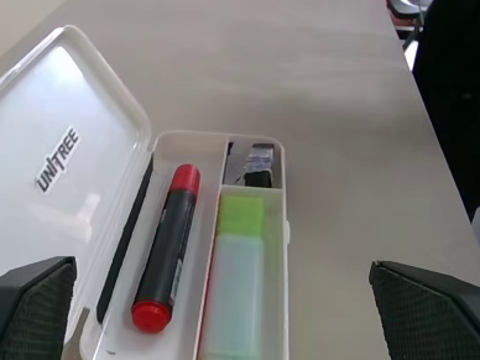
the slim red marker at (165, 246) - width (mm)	17
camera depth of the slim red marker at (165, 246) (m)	0.25
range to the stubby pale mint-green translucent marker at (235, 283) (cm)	24
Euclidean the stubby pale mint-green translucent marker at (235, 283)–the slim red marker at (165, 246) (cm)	4
